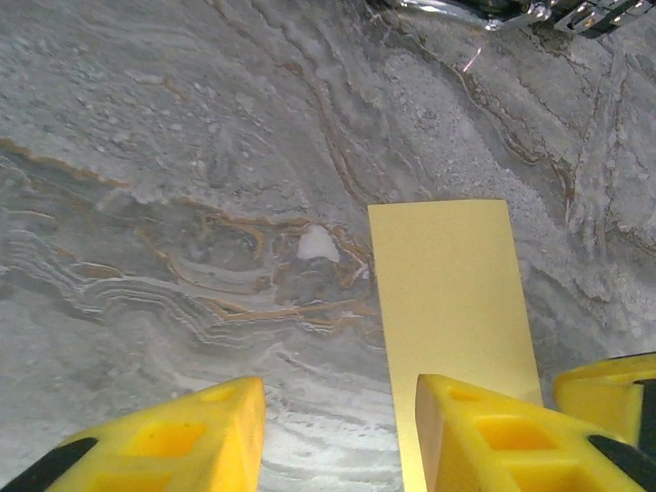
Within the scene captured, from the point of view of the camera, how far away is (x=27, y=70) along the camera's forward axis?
0.15m

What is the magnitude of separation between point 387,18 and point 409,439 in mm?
234

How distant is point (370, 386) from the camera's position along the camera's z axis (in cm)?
19.6

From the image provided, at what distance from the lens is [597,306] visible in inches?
10.93

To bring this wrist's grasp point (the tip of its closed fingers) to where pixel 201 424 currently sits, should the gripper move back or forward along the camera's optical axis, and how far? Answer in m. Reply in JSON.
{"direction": "back", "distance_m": 0.024}

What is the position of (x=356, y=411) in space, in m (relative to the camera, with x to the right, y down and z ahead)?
(0.011, 0.079, 0.191)

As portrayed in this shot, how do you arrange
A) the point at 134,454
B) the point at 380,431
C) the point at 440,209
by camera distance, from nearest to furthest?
1. the point at 134,454
2. the point at 380,431
3. the point at 440,209

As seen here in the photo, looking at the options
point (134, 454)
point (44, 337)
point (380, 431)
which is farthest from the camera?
point (380, 431)

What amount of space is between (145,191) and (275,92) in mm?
79

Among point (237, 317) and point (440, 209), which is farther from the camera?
point (440, 209)

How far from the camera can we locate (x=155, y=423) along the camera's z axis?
0.07m

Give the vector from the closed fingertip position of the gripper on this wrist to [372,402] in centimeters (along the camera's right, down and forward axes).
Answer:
(1.8, 4.1, 10.3)

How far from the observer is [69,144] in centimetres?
15.7

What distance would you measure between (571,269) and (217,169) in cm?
23.8

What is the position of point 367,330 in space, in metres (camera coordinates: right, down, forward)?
(0.017, 0.042, 0.200)

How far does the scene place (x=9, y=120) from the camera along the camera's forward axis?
5.89 inches

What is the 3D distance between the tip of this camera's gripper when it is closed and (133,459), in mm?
46

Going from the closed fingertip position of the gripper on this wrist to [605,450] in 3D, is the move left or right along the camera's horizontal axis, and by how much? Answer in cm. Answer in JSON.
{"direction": "right", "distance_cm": 3.9}

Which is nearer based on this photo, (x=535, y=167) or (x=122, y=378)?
(x=122, y=378)

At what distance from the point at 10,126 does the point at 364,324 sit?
0.17m

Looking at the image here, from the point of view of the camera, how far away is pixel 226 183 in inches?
7.12

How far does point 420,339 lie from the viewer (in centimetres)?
21.2

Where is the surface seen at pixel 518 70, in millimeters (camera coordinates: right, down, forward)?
(130, -124, 280)

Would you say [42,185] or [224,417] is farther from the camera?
[42,185]

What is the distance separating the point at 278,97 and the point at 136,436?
6.65 inches

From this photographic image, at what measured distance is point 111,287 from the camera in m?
0.16

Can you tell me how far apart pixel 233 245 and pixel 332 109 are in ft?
0.29
